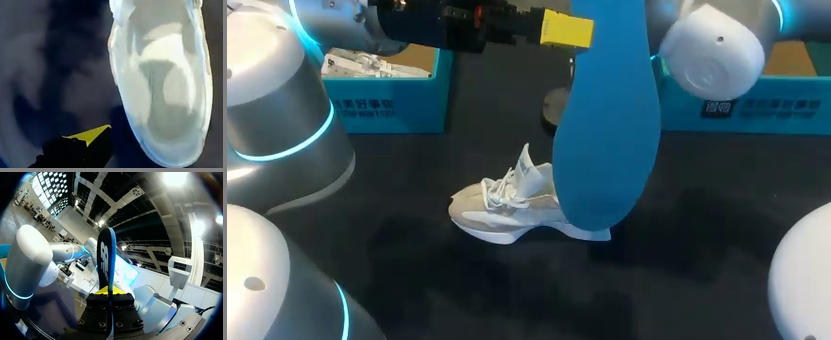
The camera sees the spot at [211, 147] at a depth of 22 cm.
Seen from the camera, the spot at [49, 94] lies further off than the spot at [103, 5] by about 4 cm.
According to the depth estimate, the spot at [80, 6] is 26 cm from the camera.
